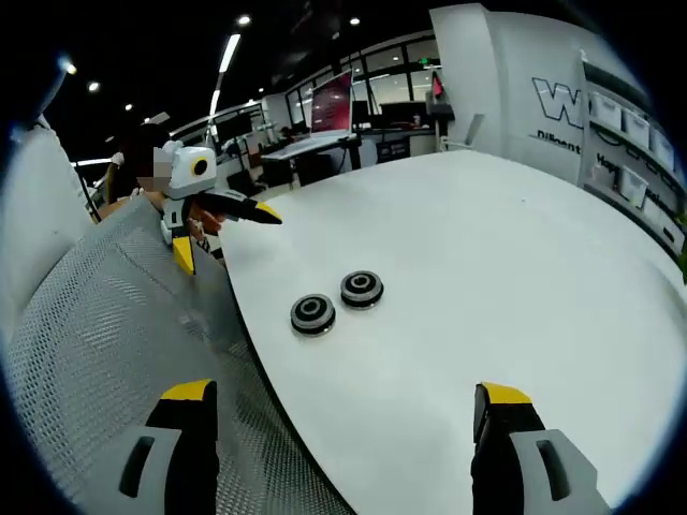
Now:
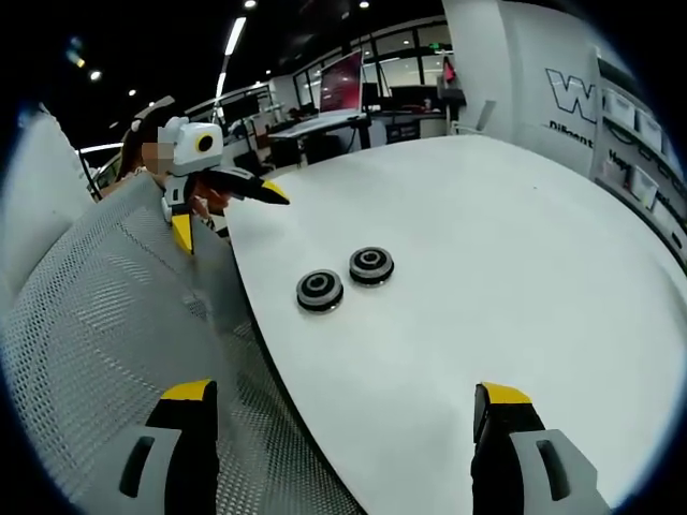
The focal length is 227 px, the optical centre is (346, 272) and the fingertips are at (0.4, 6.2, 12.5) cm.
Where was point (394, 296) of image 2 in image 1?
[385, 317]
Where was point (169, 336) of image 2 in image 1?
[166, 356]
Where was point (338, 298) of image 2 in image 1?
[330, 321]
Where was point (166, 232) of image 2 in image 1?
[165, 254]
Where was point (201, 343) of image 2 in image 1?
[198, 363]
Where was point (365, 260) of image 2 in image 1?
[355, 284]
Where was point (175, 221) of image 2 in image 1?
[176, 243]
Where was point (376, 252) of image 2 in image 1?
[366, 276]
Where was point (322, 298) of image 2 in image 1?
[315, 322]
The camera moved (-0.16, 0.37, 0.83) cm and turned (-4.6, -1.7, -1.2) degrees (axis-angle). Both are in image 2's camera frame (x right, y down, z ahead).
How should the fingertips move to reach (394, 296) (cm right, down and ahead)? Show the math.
In image 1: (385, 317)
Lens distortion: small
With the camera's turn undone = (385, 317) rotated by (4.6, 1.7, 1.2) degrees = (391, 299)
Shift in x = 391 - 394 = -3 px, too small to triangulate
Estimated depth ≈ 20.5 cm
Right of the camera = (x - centre x) · depth / focal length = (394 - 346) · 20.5 / 227 = 4.3 cm
Down from the camera = (y - centre y) · depth / focal length = (296 - 272) · 20.5 / 227 = 2.2 cm
From the fingertips = (right, down, depth) - fingertips = (4.3, 2.2, 20.5) - (0.4, 6.2, 12.5) = (3.9, -4.0, 8.0) cm
If I closed now, would that point be between the fingertips? no
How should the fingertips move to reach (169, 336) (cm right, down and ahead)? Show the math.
In image 1: (166, 356)
Lens distortion: too large to triangulate
Estimated depth ≈ 13.5 cm
Right of the camera ≈ -14.1 cm
Down from the camera ≈ 5.1 cm
From the fingertips = (right, down, depth) - fingertips = (-14.1, 5.1, 13.5) - (0.4, 6.2, 12.5) = (-14.5, -1.1, 1.0) cm
If I closed now, would that point be between the fingertips? no
